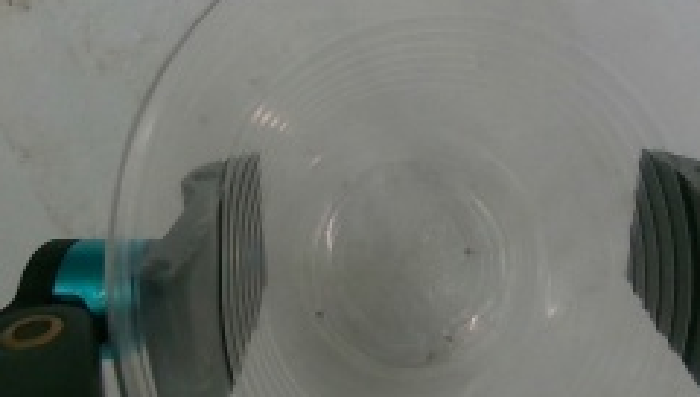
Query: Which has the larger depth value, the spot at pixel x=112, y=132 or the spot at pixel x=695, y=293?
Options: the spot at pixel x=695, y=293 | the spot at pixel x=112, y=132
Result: the spot at pixel x=112, y=132
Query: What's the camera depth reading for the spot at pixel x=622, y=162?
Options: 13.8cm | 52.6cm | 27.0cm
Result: 13.8cm
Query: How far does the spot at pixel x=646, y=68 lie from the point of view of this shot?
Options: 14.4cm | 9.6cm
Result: 14.4cm
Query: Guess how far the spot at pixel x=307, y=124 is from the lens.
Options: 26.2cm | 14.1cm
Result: 14.1cm
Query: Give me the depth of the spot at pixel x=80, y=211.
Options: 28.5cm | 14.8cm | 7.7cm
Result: 14.8cm
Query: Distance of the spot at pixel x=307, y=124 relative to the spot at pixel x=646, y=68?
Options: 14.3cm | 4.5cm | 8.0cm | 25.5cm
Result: 8.0cm
